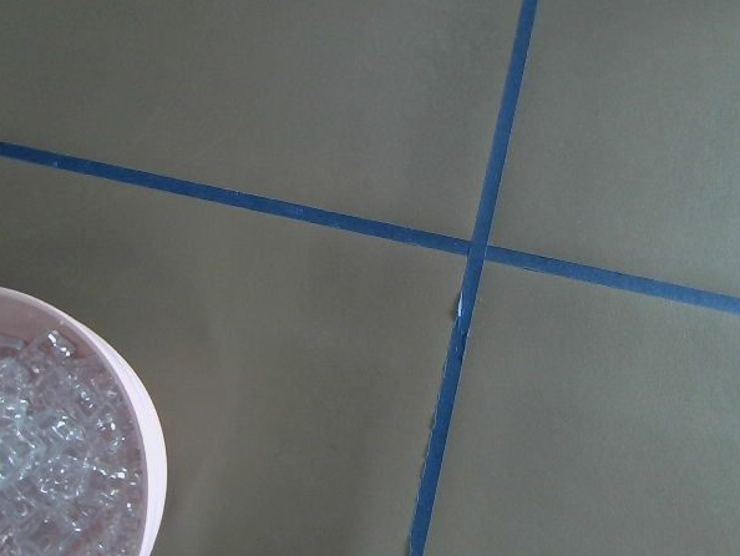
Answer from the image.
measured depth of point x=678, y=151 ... 0.375m.
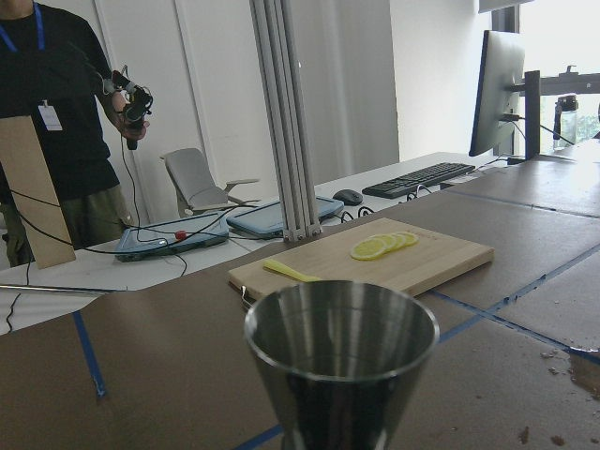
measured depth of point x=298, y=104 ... 0.739m.
